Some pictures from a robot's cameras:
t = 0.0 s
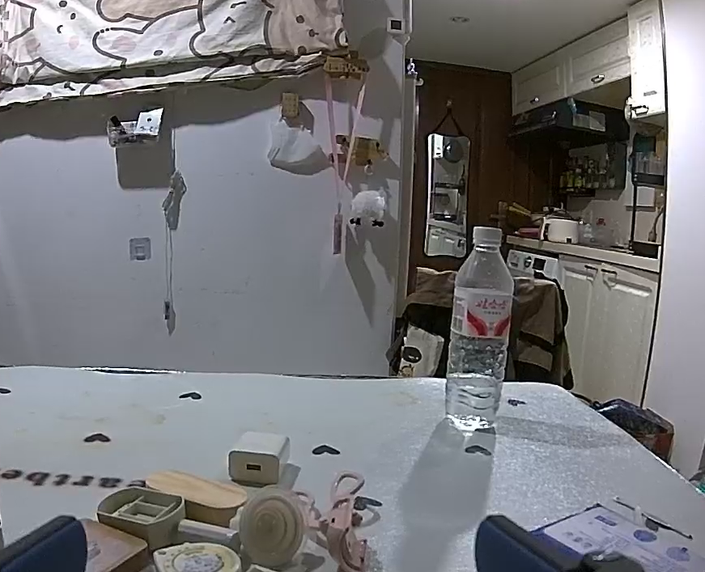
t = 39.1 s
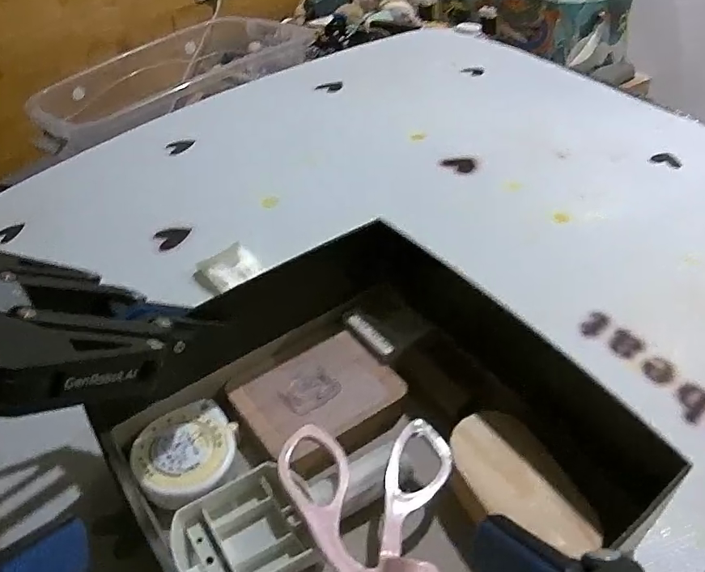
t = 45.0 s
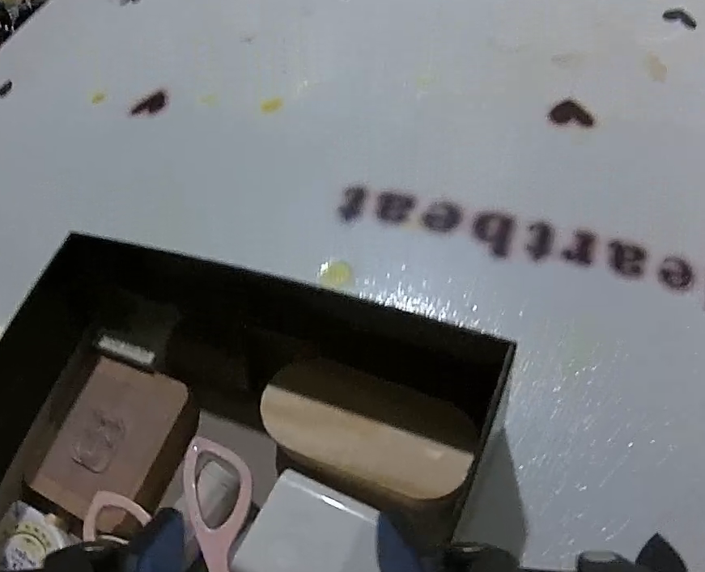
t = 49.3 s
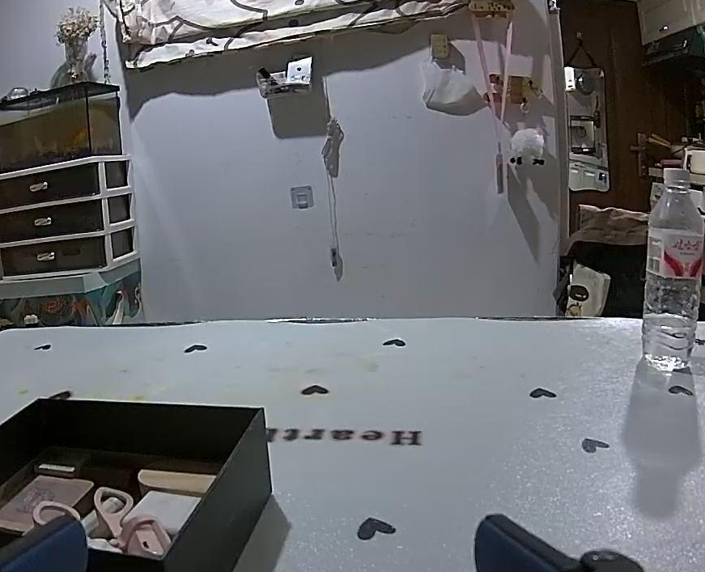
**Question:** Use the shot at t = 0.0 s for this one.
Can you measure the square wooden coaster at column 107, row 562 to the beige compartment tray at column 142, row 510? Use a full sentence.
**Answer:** The real-world distance between the square wooden coaster at column 107, row 562 and the beige compartment tray at column 142, row 510 is approximately 2.8 inches.

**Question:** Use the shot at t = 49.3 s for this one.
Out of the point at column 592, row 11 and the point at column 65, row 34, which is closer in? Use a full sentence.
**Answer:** Between the point at column 592, row 11 and the point at column 65, row 34, the one that comes first in depth is the point at column 65, row 34.

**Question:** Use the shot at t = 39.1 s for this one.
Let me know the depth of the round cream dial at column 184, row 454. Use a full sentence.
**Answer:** Relative to the camera, the round cream dial at column 184, row 454 sits at a depth of 10.5 inches.

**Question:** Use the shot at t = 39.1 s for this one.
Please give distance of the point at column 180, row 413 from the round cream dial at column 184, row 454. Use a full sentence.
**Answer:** The distance from the point at column 180, row 413 to the round cream dial at column 184, row 454 is 1.1 inches.

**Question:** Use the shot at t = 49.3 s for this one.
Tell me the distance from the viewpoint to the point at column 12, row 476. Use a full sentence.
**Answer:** From where the picture was taken, the point at column 12, row 476 is about 15.3 inches away.

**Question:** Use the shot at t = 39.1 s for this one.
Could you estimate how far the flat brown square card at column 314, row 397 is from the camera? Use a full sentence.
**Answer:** From the look of it, the flat brown square card at column 314, row 397 is 11.5 inches from the camera.

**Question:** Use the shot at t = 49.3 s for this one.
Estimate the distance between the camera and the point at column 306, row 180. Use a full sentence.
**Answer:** The camera's distance to the point at column 306, row 180 comes out to 60.7 inches.

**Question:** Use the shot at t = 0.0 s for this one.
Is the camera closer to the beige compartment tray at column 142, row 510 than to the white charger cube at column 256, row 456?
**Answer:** Yes

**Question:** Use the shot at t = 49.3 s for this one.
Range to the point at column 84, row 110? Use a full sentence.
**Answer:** Seen from the camera, the point at column 84, row 110 lies at a depth of 53.8 inches.

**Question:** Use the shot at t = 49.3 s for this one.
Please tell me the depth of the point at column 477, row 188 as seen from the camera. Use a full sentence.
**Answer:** Looking through the camera, the point at column 477, row 188 is about 58.9 inches away.

